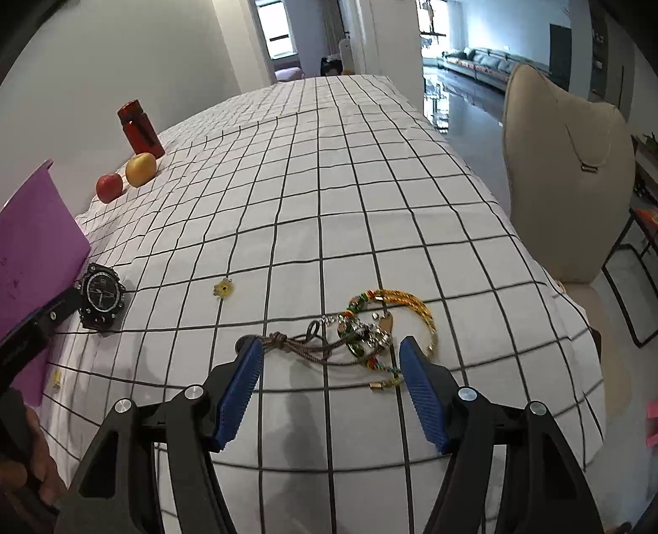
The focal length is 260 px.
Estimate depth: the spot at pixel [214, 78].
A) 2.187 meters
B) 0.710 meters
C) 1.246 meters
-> C) 1.246 meters
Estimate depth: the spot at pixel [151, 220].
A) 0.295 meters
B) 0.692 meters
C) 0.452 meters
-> A) 0.295 meters
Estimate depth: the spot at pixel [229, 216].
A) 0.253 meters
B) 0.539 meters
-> A) 0.253 meters
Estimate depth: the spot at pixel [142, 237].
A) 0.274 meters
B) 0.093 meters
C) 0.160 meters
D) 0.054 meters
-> A) 0.274 meters
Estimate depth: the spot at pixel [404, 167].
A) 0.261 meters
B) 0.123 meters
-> A) 0.261 meters
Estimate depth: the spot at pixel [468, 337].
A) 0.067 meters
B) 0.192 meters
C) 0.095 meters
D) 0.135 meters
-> D) 0.135 meters
